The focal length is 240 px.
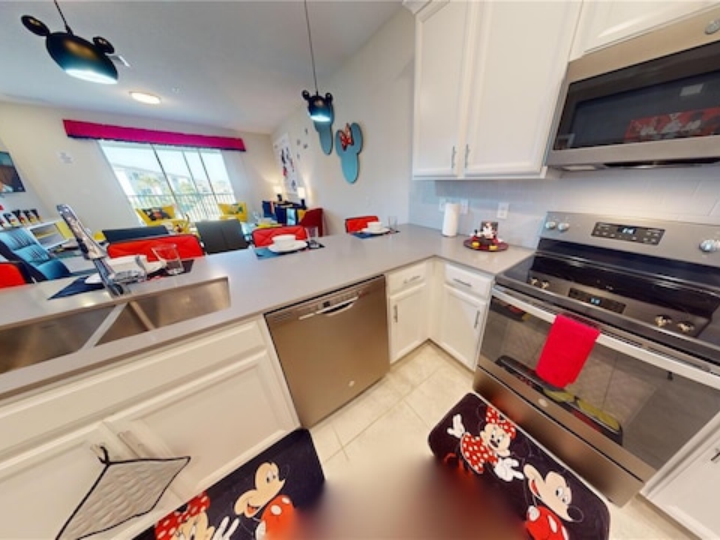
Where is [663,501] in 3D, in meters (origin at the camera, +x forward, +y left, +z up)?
(0.68, -1.16, -0.87)

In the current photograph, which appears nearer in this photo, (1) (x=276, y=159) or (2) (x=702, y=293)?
(2) (x=702, y=293)

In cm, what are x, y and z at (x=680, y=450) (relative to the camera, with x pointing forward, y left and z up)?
(60, -109, -61)

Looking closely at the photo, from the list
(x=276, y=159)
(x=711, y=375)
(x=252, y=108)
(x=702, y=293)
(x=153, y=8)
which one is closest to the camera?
(x=711, y=375)

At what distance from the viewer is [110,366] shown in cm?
85

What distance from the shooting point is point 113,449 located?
0.93 meters

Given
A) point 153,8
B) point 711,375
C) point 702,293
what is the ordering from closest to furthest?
point 711,375 < point 702,293 < point 153,8

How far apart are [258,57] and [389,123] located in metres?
1.37

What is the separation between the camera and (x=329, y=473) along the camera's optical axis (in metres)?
1.18

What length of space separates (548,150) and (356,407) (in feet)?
5.50

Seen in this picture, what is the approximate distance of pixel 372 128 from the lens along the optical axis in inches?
90.3

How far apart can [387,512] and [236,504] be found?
2.11ft

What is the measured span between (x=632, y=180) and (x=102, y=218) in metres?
6.92

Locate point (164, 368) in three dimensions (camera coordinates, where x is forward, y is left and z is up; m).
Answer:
(0.90, 0.57, -0.31)

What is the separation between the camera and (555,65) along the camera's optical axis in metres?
0.84

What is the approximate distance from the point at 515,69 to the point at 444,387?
1.73 m

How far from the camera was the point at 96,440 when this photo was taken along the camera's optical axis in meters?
0.90

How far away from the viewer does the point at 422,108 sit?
59.1 inches

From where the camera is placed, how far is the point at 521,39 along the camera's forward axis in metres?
0.92

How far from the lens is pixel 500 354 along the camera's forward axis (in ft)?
3.62

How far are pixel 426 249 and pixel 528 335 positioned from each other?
2.37ft

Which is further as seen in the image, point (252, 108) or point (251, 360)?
point (252, 108)

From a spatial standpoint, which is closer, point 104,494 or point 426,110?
point 104,494
